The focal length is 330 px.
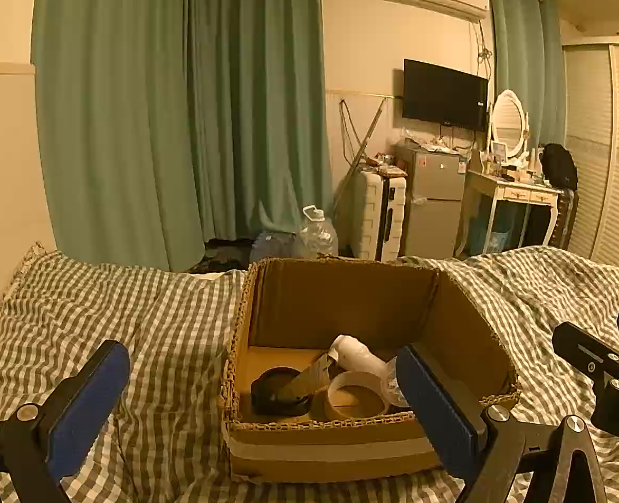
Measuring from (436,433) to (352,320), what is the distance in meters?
0.386

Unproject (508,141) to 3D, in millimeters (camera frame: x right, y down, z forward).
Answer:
(1309, -693, 1726)

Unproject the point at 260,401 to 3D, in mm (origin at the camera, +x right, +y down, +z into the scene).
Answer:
(-51, 170, 336)

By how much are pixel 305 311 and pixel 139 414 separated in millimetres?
258

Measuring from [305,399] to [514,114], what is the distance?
2167 mm

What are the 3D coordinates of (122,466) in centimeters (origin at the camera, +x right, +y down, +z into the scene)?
(-17.9, 21.9, 23.2)

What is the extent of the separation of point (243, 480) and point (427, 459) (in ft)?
0.586

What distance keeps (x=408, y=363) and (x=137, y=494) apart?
292 mm

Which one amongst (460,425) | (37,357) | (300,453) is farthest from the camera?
(37,357)

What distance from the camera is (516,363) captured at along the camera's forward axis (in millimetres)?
380

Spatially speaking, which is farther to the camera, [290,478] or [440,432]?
[290,478]

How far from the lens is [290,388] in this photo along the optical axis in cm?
33.6

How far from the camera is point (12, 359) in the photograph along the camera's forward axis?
287mm

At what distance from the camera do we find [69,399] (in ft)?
0.204

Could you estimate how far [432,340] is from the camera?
458 millimetres

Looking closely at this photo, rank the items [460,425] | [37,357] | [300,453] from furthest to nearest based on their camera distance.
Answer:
[37,357]
[300,453]
[460,425]

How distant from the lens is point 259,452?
20.2 cm

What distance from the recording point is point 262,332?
0.437m

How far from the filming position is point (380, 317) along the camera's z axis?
18.61 inches

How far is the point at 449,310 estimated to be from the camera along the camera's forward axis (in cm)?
42.9

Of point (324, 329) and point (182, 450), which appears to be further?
point (324, 329)

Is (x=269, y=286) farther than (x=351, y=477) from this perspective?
Yes

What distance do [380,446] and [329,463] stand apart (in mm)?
43
